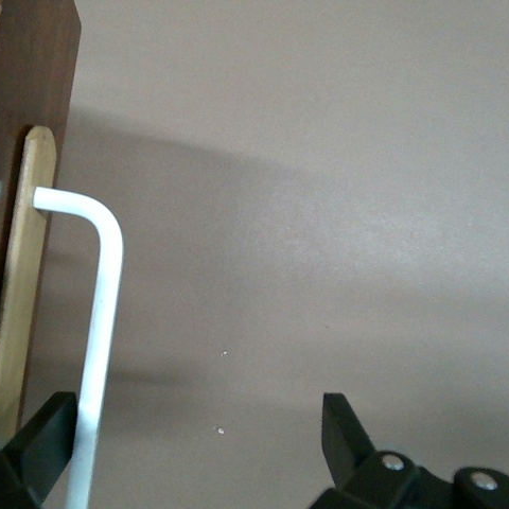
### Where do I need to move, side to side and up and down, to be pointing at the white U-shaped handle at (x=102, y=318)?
3.0 cm left and 4.6 cm up should do it.

